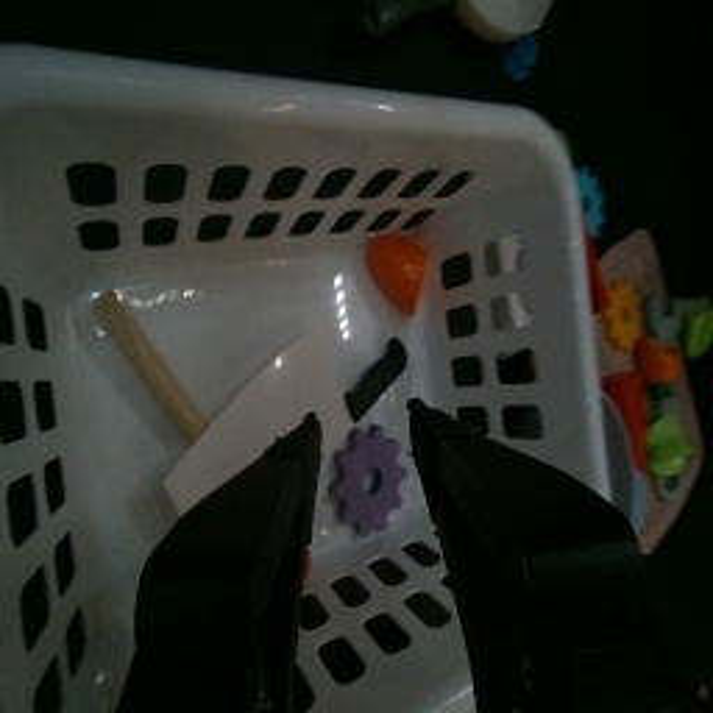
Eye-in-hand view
- i need the depth for the spot at pixel column 204, row 586
(Unit: millimetres)
= 70
- How far is the spot at pixel column 204, row 586 to the spot at pixel column 600, row 583? (Unit: millimetres)
= 65
- How much distance lies between the spot at pixel column 143, row 616 and the spot at pixel column 630, row 580, point to point? (Unit: millimetres)
= 79
- What is the depth value of the spot at pixel column 630, row 580? (Unit: millimetres)
= 72
- Under 100 mm from the camera, the spot at pixel column 616, row 580?
= Yes.
- how far away is the spot at pixel column 143, row 616 from the camera in this shot
(Unit: millimetres)
= 69
